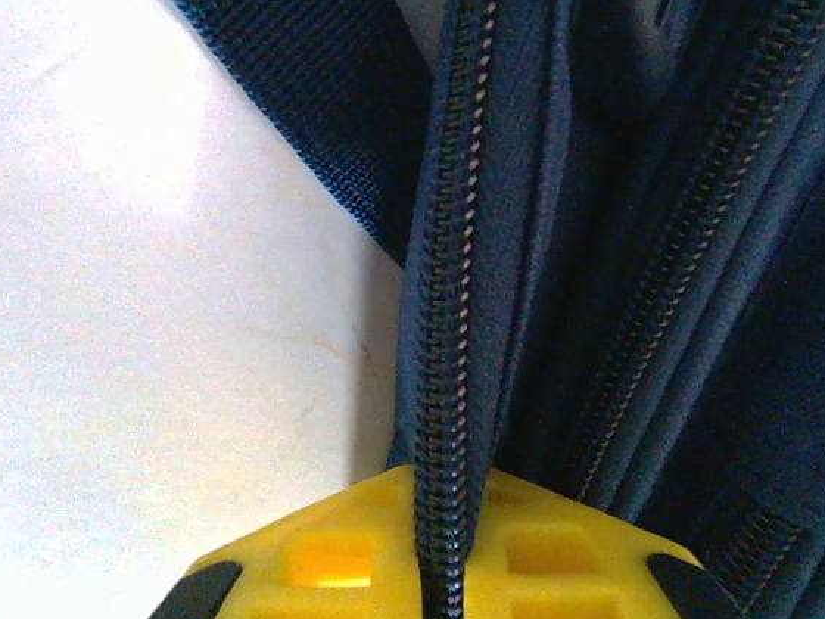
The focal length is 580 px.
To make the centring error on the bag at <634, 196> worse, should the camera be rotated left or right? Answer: left
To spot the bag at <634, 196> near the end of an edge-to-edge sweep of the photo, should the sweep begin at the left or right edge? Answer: left
